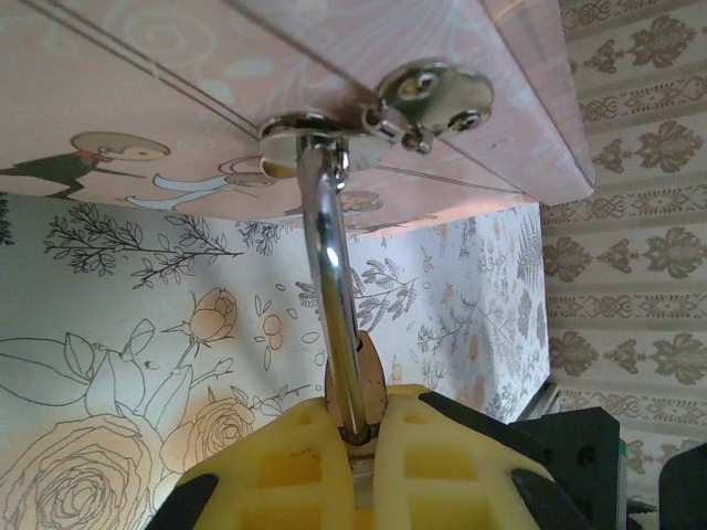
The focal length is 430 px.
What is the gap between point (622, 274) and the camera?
59.4 centimetres

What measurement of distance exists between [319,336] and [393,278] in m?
0.072

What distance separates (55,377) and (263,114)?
85 millimetres

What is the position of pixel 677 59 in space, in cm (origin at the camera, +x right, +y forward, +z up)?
(41.9, 55.7, 27.0)

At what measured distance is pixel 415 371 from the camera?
256mm

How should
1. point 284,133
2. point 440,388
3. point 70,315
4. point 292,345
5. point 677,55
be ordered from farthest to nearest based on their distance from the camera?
point 677,55 → point 440,388 → point 292,345 → point 70,315 → point 284,133

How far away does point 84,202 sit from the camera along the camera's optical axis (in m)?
0.108

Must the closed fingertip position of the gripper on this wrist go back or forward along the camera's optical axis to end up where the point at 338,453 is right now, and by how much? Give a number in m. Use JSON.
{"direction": "back", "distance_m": 0.025}

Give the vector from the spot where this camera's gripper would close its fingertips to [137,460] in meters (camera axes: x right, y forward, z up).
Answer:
(-0.061, 0.021, -0.018)

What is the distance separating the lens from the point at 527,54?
0.053m

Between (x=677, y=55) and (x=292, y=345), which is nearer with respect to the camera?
(x=292, y=345)

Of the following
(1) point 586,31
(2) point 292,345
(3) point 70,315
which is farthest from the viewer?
(1) point 586,31

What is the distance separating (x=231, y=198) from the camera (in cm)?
10.9

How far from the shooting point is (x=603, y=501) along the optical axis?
120 mm

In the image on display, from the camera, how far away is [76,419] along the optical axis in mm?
103

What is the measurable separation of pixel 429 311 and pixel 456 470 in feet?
0.676

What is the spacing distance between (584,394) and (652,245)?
23.0cm

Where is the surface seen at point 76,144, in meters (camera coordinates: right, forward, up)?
(-0.045, 0.068, 0.020)

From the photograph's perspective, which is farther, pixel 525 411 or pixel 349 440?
pixel 525 411

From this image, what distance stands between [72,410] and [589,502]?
139mm

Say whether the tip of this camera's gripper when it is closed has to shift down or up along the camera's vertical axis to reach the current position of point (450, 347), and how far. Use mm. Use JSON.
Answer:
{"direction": "down", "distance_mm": 23}

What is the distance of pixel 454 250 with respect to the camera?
32.0cm

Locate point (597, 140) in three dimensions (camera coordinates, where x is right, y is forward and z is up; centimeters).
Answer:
(34.3, 61.0, 17.9)

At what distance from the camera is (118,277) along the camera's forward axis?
11.4 cm

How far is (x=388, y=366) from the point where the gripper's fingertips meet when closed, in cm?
13.7

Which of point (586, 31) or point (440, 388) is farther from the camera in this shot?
point (586, 31)

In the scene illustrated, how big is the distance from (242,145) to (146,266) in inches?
2.61
